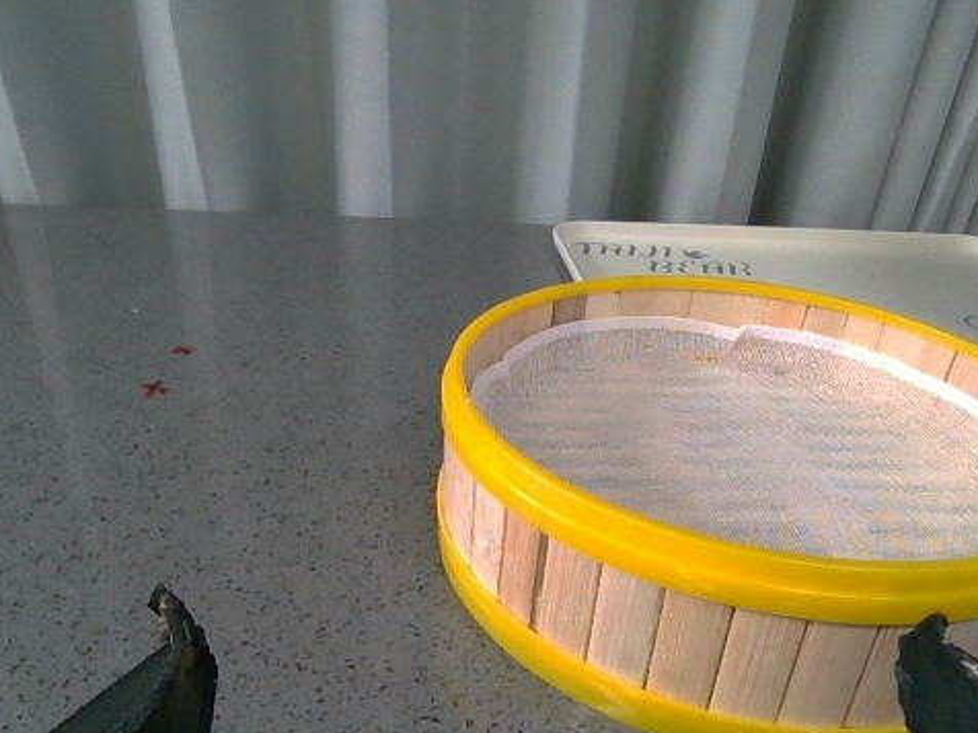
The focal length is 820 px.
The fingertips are eleven centimetres off the tabletop.
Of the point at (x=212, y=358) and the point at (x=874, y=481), the point at (x=874, y=481) is higher.
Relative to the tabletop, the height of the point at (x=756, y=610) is five centimetres.
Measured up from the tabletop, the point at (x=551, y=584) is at four centimetres.
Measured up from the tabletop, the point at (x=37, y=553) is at zero centimetres.
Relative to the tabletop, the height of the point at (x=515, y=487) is six centimetres.
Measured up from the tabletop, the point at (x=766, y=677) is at three centimetres.
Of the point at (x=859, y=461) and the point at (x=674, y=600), the point at (x=674, y=600) is higher.
